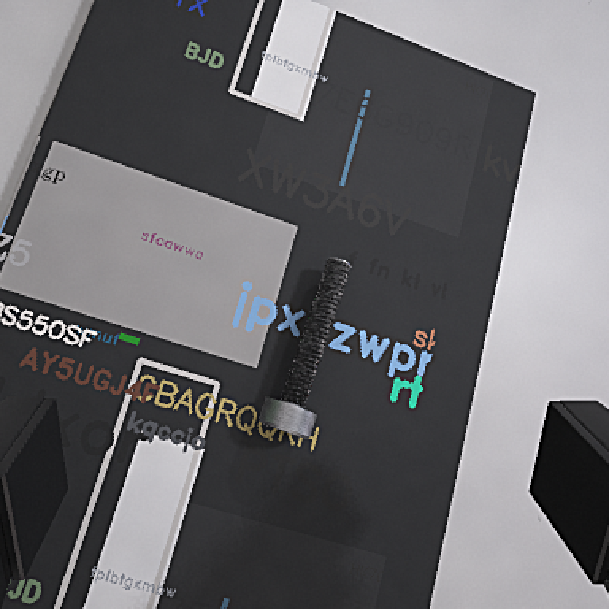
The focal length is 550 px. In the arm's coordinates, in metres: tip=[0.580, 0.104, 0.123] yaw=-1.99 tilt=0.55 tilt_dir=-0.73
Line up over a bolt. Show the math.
Bolt: pixel (308, 356)
Going straight down, the gripper lands at: (263, 432)
Offset right in the image ≈ 0.010 m
Offset up in the image ≈ 0.022 m
Image right, in the arm's axes = (cos(yaw), sin(yaw)) = (cos(-1.99), sin(-1.99)) = (-0.407, -0.913)
Image up, in the arm's axes = (-sin(yaw), cos(yaw)) = (0.913, -0.407)
Move = offset right × image right + offset up × image up = 0.010 × (-0.407, -0.913) + 0.022 × (0.913, -0.407) = (0.016, -0.018) m
Goal = tip + move = (0.580, 0.104) + (0.016, -0.018) = (0.596, 0.086) m
Distance to move = √(0.016² + (-0.018)²) = 0.024 m
Lined up before the move (within 0.02 m)? 0.024 ≥ 0.02, so no
